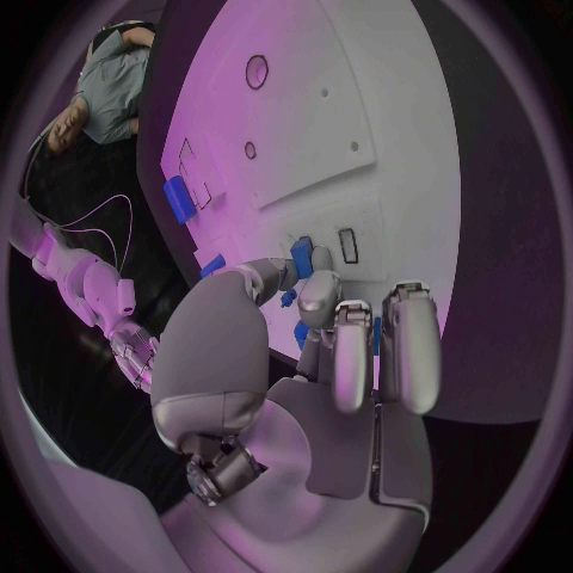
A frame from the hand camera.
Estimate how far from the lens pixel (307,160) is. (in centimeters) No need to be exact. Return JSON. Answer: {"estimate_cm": 10}
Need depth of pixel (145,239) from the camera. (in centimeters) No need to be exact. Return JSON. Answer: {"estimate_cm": 48}
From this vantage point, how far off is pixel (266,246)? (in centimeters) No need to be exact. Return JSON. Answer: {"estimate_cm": 18}
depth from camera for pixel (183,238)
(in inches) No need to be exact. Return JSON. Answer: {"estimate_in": 14}
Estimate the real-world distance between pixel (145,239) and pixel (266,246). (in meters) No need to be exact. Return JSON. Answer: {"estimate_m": 0.64}
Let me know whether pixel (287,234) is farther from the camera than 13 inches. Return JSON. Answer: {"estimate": false}
